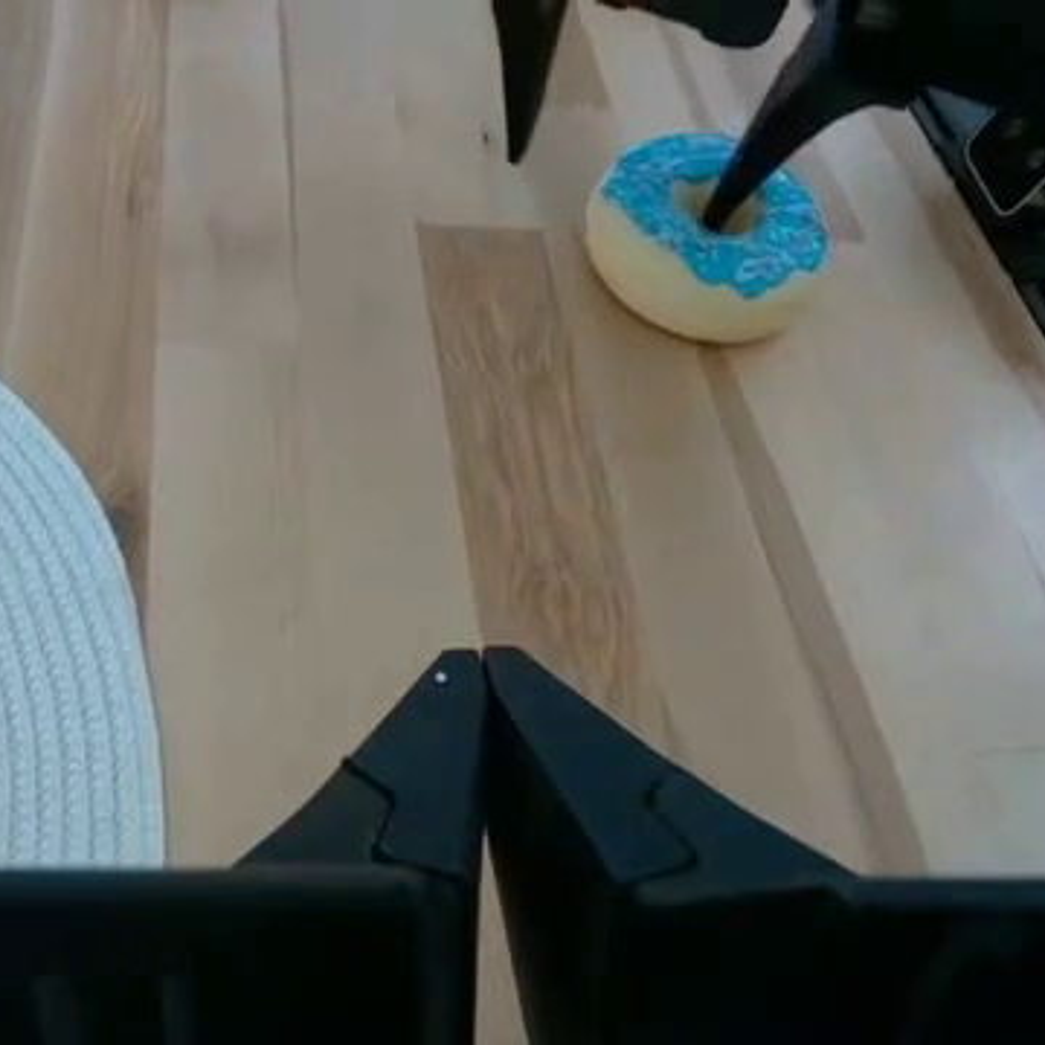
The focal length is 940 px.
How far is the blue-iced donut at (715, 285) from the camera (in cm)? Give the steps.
Actual span ≈ 7.7 cm
Edge pixels: (605, 179), (804, 299)
Span in the image = √((804 − 605)² + (299 − 179)²) = 232 px
Distance from the camera = focal length × actual span ÷ span in the image = 940 × 7.7 ÷ 232 = 31.2 cm
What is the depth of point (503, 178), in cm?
35.0
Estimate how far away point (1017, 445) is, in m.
0.32
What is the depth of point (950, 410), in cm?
31.9
